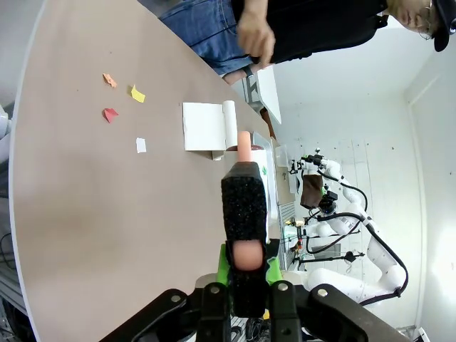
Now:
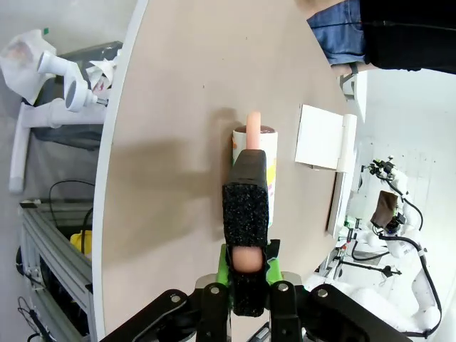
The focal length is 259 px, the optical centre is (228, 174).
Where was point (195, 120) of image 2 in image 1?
[74, 114]
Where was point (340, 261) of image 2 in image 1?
[301, 261]
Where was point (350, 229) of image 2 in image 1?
[298, 227]
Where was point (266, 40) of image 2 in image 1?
[132, 55]
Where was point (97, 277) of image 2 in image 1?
[13, 226]
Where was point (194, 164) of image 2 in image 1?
[78, 146]
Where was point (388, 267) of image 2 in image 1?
[349, 253]
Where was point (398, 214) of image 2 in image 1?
[328, 192]
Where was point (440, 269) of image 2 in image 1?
[404, 240]
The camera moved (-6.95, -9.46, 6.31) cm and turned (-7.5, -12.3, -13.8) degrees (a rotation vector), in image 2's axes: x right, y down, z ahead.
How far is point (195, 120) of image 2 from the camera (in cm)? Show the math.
Same point in image 1: (74, 114)
Lens distortion: too large to triangulate
Estimated depth ≈ 21.6 cm
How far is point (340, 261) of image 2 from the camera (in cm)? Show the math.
Same point in image 1: (301, 261)
Lens distortion: too large to triangulate
Estimated depth ≈ 251.9 cm
